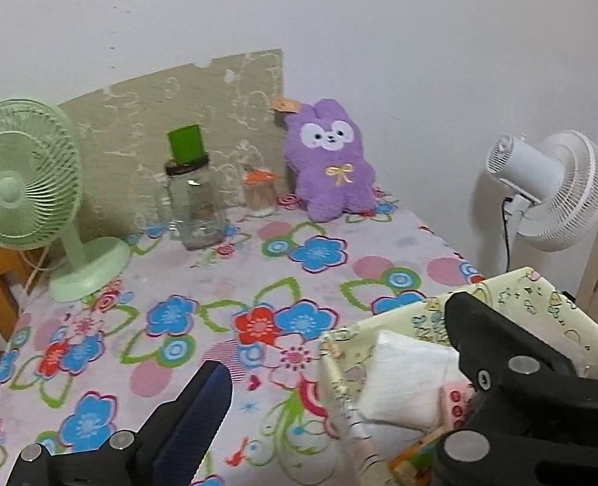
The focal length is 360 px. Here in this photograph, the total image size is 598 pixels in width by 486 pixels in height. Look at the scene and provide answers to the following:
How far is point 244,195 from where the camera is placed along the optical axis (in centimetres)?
63.0

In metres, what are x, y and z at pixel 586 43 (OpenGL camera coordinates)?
(0.758, 0.587, -0.662)

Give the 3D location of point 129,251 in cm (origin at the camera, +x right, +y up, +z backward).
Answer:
(-30.3, -1.1, -59.7)

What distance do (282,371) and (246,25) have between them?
54.7 cm

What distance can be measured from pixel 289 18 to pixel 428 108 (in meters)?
0.343

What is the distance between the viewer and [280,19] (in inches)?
21.86

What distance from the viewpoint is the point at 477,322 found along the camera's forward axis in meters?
0.090

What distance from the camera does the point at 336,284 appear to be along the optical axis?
1.459 feet

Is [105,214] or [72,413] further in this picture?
[105,214]

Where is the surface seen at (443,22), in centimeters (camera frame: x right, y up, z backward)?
(27.0, 45.9, -60.3)

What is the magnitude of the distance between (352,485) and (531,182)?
0.666 m

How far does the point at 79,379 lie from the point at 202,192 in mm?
315

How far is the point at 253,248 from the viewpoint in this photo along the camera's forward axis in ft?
1.793

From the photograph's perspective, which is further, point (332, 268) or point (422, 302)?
point (332, 268)

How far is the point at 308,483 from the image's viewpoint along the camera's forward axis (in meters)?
0.234

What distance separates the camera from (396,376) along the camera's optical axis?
232 mm

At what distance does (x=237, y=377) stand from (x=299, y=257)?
8.35 inches

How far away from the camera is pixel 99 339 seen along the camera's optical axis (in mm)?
414

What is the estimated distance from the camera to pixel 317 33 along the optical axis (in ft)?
1.904

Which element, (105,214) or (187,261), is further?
(105,214)

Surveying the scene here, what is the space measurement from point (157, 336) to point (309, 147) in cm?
36.7

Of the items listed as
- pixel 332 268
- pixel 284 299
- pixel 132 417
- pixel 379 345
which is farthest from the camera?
pixel 332 268

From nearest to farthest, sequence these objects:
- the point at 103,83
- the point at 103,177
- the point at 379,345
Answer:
the point at 379,345 → the point at 103,83 → the point at 103,177
